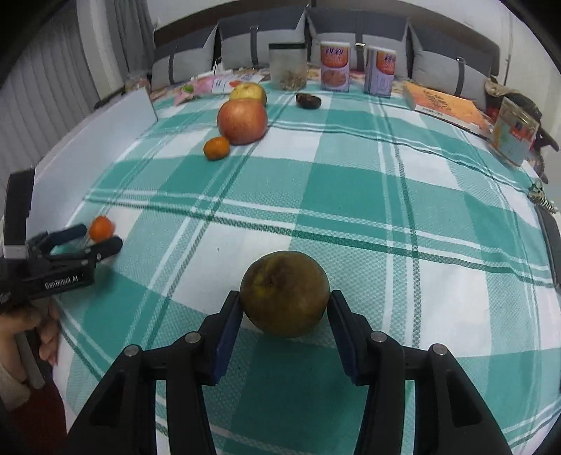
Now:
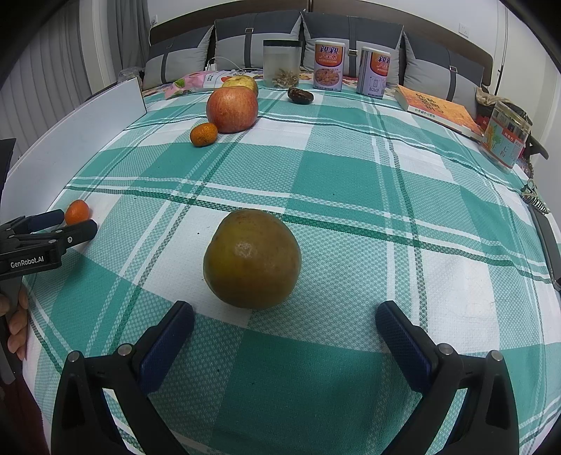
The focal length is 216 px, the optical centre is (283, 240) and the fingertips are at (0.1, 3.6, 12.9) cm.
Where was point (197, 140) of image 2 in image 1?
[210, 155]
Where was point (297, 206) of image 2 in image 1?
[306, 221]
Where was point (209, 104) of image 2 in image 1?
[219, 117]
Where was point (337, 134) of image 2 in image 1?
[345, 142]
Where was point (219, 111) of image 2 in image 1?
[230, 125]
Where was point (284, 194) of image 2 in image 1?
[294, 210]
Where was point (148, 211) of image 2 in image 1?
[170, 227]
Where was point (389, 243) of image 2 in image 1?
[389, 255]
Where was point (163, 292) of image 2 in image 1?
[190, 302]
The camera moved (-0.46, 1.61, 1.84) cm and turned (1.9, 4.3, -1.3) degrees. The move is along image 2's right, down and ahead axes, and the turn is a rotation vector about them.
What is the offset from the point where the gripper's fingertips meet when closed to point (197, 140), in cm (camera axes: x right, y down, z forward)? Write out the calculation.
Same point in image 1: (210, 155)
Lens distortion: too large to triangulate
Estimated depth ≈ 20.8 cm
Right of the camera ≈ -9.6 cm
Down from the camera ≈ -11.1 cm
From the fingertips = (right, down, depth) - fingertips = (-9.6, -11.1, 20.8) - (0.1, 3.6, 12.9) = (-9.7, -14.7, 7.9) cm
Would the fingertips close on that exact spot? no
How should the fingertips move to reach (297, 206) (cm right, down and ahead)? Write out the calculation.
Same point in image 1: (306, 221)
Lens distortion: small
Corrected for the turn = (306, 221) rotated by (-1.9, -4.3, 1.3) degrees = (290, 229)
Shift in y = 229 - 206 = 23 px
Pixels from centre = 229 - 240 = -11 px
Depth = (focal length * move down - pixels from centre * move ahead) / shift = (216 * 1.61 - (-11) * 1.84) / 23 = (347.76 - (-20.24)) / 23 = 368 / 23 = 16.0 cm
Right of the camera = (x - centre x) * depth / focal length = (297 - 283) * 16.0 / 216 = 1.0 cm
Down from the camera = (y - centre y) * depth / focal length = (206 - 240) * 16.0 / 216 = -2.5 cm
From the fingertips = (right, down, depth) - fingertips = (1.0, -2.5, 16.0) - (0.1, 3.6, 12.9) = (0.9, -6.1, 3.1) cm
Would the fingertips close on that exact spot? no
